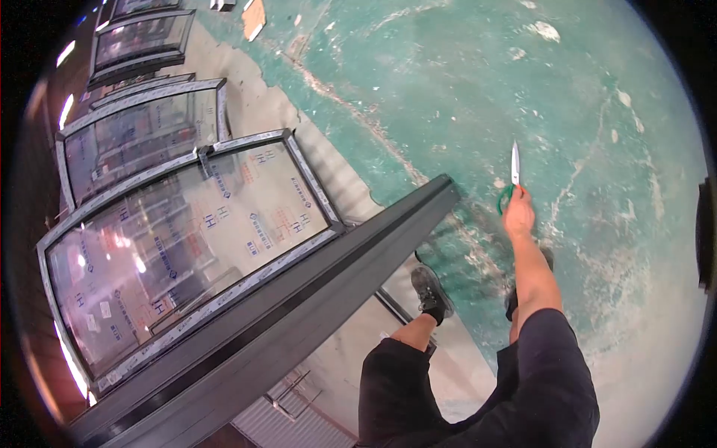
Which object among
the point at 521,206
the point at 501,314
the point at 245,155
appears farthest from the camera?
the point at 245,155

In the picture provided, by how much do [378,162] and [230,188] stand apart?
1334 mm

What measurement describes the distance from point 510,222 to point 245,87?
58.93 inches

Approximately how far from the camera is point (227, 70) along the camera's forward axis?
42.67 inches

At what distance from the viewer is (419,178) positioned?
0.78 m

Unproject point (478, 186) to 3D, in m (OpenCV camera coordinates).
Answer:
(0.366, -0.152, 0.651)

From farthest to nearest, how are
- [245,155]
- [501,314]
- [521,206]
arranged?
[245,155]
[501,314]
[521,206]

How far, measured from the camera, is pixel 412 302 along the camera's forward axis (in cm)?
101.0

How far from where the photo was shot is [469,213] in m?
0.71

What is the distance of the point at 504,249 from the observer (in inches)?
26.63

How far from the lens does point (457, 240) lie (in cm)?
78.6

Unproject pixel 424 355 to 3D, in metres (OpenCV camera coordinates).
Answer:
(0.172, 0.336, 0.560)

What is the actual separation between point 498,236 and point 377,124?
0.57 m

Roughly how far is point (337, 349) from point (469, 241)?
1.39 meters

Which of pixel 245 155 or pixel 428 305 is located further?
pixel 245 155

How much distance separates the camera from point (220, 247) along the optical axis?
2402mm

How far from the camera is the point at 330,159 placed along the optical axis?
95.1cm

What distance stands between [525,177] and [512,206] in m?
0.11

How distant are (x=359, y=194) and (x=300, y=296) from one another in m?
0.72

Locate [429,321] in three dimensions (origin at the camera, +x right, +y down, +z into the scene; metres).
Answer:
(0.240, 0.310, 0.759)

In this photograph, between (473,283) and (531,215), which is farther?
(473,283)

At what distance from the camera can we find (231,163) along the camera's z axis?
56.15 inches

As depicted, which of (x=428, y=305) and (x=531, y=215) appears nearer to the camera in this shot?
(x=531, y=215)
